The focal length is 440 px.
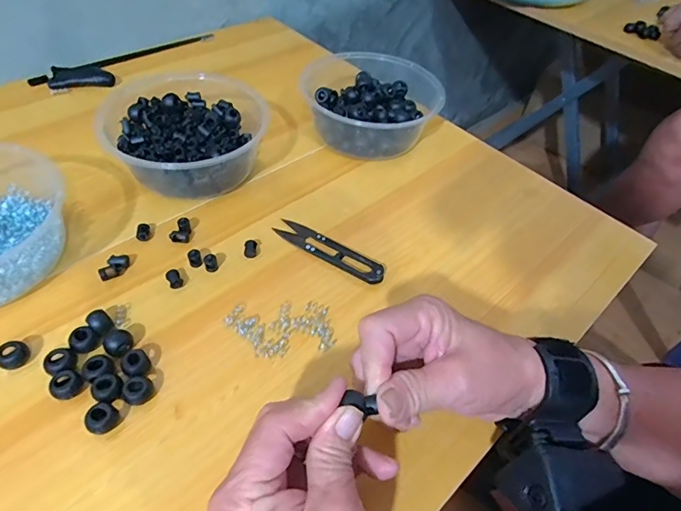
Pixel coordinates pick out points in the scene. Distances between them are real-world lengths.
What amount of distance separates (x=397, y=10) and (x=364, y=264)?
0.610 meters

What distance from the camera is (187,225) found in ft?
1.162

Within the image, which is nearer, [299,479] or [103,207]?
[299,479]

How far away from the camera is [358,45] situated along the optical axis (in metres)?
0.765

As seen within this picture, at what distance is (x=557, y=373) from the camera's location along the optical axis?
230mm

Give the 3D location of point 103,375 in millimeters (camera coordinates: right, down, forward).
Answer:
(-144, 73, 265)

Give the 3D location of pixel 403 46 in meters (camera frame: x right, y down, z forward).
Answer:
(0.123, -0.405, 0.847)

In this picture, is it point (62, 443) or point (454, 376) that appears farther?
point (62, 443)

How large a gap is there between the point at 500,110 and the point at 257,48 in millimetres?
906

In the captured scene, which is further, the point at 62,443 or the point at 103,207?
the point at 103,207

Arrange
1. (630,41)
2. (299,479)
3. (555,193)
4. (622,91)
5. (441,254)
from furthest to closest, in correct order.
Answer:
1. (622,91)
2. (630,41)
3. (555,193)
4. (441,254)
5. (299,479)

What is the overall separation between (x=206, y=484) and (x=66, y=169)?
0.308 metres

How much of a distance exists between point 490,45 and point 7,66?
3.495 ft

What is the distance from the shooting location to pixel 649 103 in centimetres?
95.1

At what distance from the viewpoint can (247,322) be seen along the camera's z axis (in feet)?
1.009

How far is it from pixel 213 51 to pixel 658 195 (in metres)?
0.694

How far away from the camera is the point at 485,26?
1.095 m

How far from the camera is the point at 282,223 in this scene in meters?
0.374

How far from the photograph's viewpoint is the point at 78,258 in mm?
336

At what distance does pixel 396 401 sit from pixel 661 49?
0.705 metres

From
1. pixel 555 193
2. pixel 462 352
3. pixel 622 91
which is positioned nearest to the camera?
pixel 462 352

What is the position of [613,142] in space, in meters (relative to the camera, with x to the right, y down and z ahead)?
(0.641, -0.266, 1.024)

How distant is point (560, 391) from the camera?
23.0 cm
